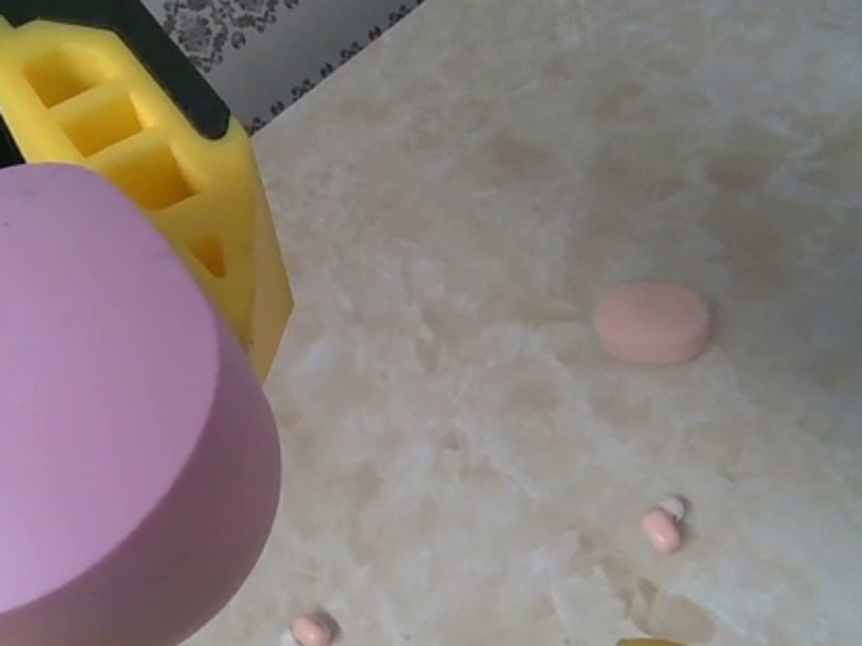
[request] Does the width of the salmon-pink case @ column 653, row 323 fall short of 100 millimeters? Return a boolean.
[reply] True
[request] Does the salmon-pink case @ column 653, row 323 have to shift right or left so it's in the horizontal middle of the photo?
[reply] Left.
